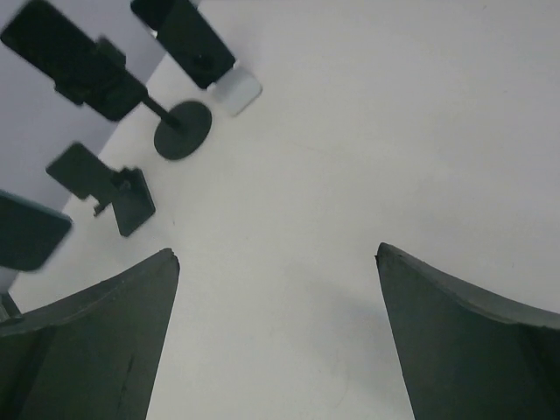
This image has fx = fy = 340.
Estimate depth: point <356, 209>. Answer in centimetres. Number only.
37.8

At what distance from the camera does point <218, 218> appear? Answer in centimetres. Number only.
46.3

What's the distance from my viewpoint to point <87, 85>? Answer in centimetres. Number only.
41.4

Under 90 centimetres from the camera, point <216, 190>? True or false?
true

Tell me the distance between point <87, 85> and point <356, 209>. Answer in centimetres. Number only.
35.6

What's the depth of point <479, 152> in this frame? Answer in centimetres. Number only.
34.2

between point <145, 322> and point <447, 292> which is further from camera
point <145, 322>

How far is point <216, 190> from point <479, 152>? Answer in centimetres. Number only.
32.6

